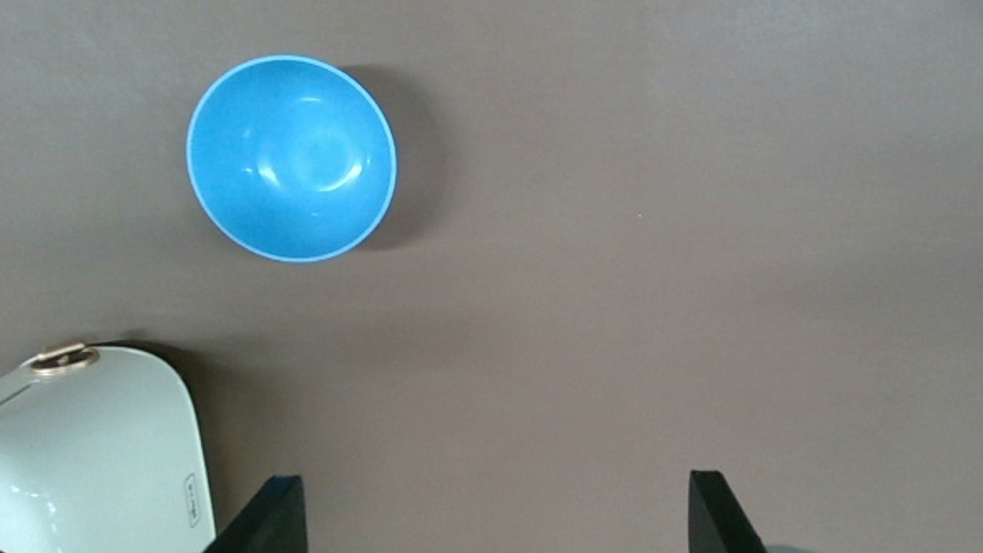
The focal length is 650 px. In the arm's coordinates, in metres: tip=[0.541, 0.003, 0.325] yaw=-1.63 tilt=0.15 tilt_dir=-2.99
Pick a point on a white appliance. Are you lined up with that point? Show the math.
White appliance: at (92, 475)
Spot straight below the gripper: (513, 221)
Error right in the image ≈ -0.264 m
Error up in the image ≈ -0.133 m
Image right, in the arm's axes = (cos(yaw), sin(yaw)) = (cos(-1.63), sin(-1.63)) = (-0.059, -0.998)
Image up, in the arm's axes = (-sin(yaw), cos(yaw)) = (0.998, -0.059)
Move = error right × image right + error up × image up = -0.264 × (-0.059, -0.998) + (-0.133) × (0.998, -0.059) = (-0.117, 0.271) m
Goal = tip + move = (0.541, 0.003) + (-0.117, 0.271) = (0.424, 0.274) m
Length of the move = √((-0.117)² + 0.271²) = 0.295 m
Lined up (within 0.02 m)? 0.295 ≥ 0.02, so no
